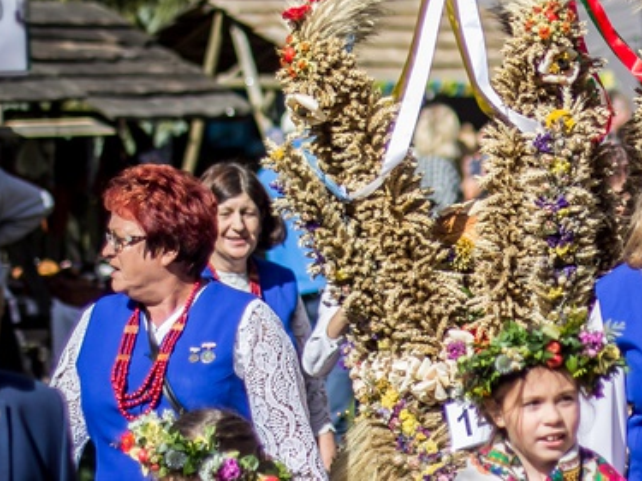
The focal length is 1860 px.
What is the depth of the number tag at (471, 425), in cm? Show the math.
Opposite edges: (467, 399), (467, 450)
Real size ≈ 15.8 cm
Apparent size = 450 - 399 = 51 px
Depth = focal length * real size / apparent size = 1860 * 15.8 / 51 = 576.2 cm
